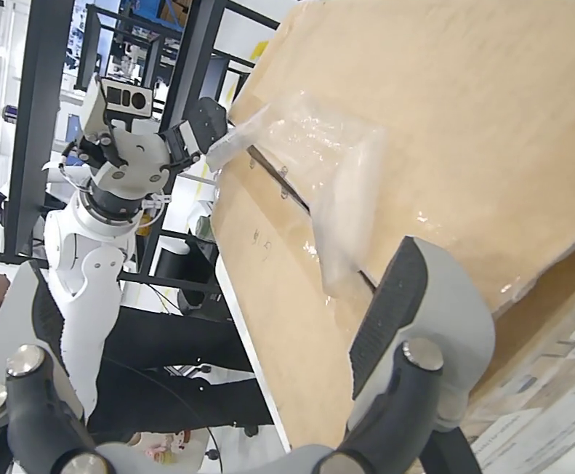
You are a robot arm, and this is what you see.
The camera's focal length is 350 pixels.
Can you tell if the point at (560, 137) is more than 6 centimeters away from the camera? yes
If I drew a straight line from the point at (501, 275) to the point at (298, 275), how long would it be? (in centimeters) About 12.0 centimeters.
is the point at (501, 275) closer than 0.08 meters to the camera no
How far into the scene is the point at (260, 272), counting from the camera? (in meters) Its depth is about 0.268 meters.
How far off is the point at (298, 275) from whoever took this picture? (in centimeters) Its depth is about 22.4 centimeters.
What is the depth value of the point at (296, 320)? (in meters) Approximately 0.219 meters.
